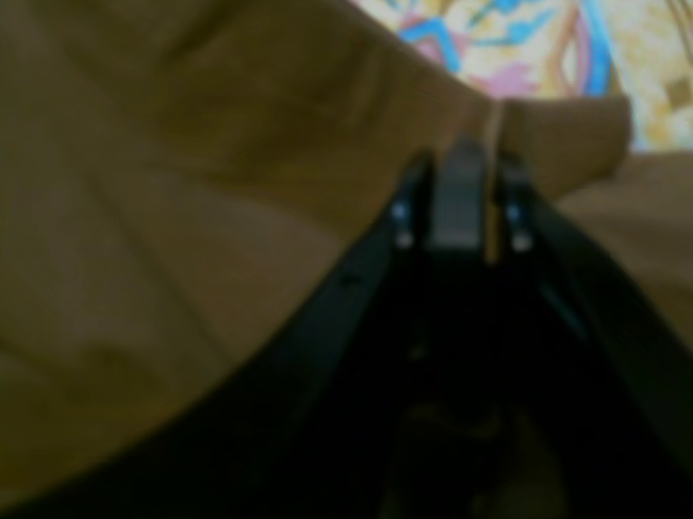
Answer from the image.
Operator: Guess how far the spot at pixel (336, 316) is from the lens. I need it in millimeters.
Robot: 78
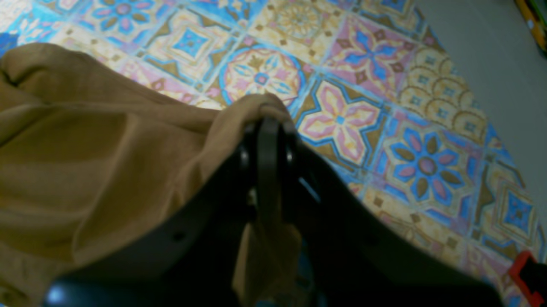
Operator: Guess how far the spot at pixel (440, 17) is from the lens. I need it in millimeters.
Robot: 284
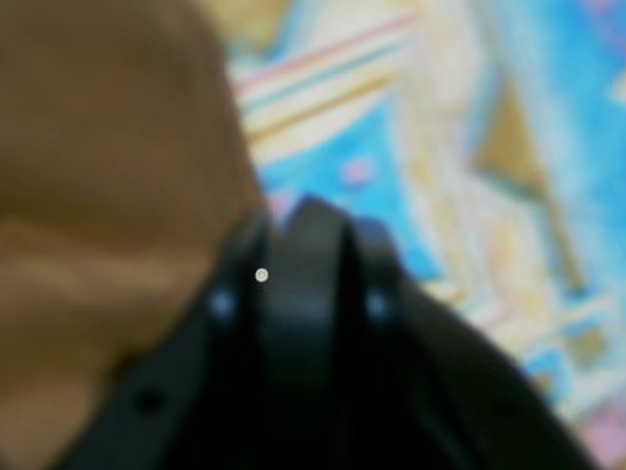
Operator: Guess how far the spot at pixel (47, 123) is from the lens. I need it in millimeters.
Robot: 108
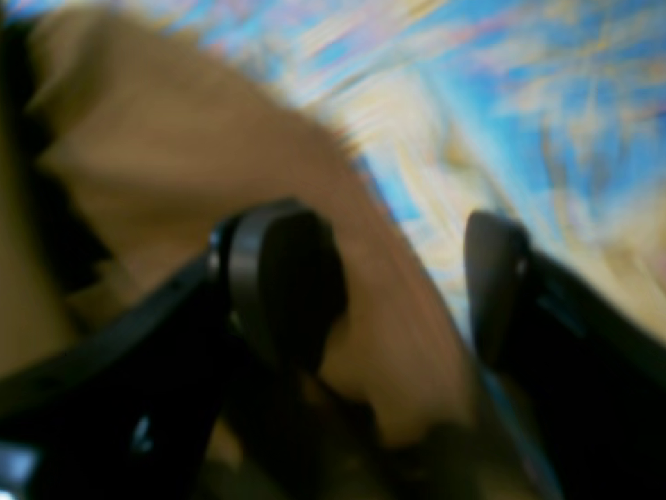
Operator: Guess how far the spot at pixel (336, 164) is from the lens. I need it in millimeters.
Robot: 123
